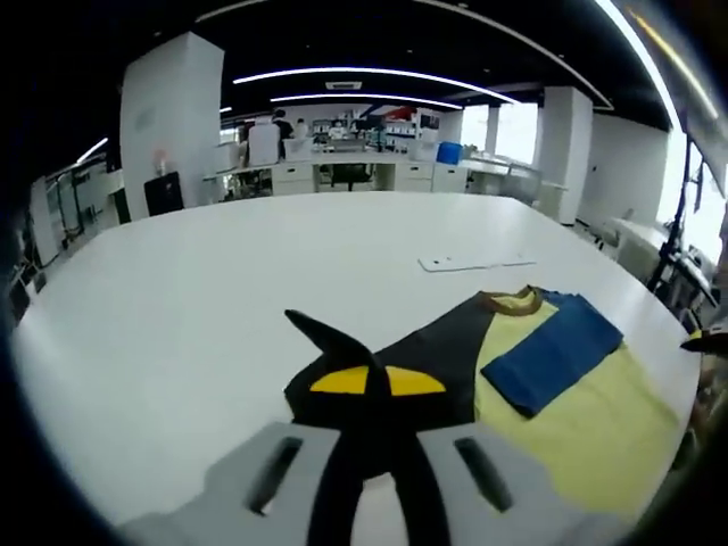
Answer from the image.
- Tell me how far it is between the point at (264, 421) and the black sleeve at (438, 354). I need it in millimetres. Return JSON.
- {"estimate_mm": 209}
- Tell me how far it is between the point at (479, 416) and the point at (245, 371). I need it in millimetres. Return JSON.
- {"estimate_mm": 261}
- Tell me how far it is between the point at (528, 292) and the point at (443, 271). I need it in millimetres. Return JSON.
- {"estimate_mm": 170}
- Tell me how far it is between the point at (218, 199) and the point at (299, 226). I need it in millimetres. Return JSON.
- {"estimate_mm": 2207}
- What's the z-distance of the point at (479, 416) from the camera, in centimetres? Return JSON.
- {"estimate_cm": 19.0}
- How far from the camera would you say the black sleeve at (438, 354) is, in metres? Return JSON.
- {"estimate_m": 0.268}
